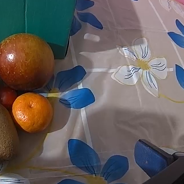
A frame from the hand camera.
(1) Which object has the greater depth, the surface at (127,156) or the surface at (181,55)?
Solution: That would be the surface at (181,55).
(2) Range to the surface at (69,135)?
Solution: The camera is 9.6 inches from the surface at (69,135).
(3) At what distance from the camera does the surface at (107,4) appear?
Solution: Approximately 14.8 inches.
